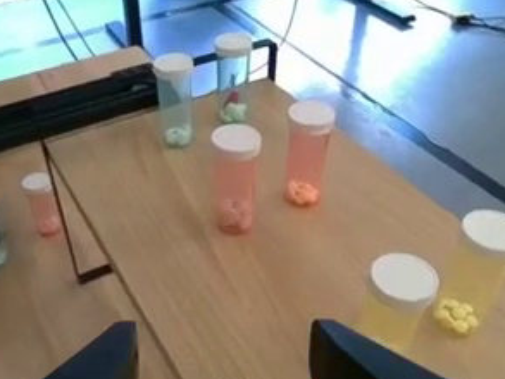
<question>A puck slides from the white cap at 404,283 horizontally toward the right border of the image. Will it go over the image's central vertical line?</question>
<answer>no</answer>
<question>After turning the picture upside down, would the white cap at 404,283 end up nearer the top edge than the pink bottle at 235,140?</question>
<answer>yes</answer>
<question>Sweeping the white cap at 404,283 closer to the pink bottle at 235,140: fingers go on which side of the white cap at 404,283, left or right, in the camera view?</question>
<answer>right</answer>
